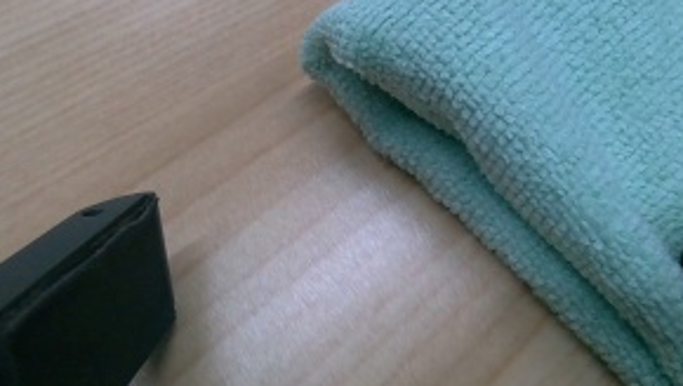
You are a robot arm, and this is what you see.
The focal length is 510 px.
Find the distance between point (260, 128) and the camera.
about 114 millimeters
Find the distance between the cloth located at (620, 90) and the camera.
about 93 millimeters
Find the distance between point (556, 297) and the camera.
about 87 millimeters
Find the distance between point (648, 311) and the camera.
about 76 millimeters
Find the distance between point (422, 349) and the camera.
about 92 millimeters
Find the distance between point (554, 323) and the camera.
about 91 millimeters
